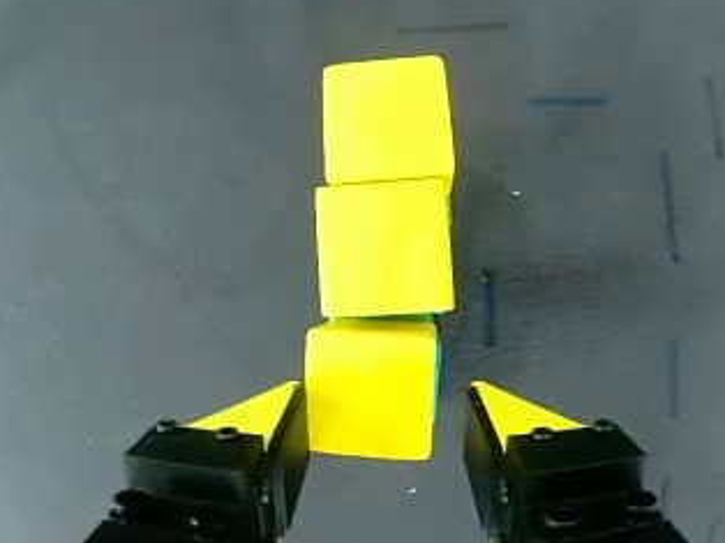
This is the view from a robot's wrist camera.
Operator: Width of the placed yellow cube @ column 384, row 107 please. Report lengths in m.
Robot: Roughly 0.030m.
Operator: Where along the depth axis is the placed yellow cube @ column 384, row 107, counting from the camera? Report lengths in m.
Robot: Roughly 0.113m.
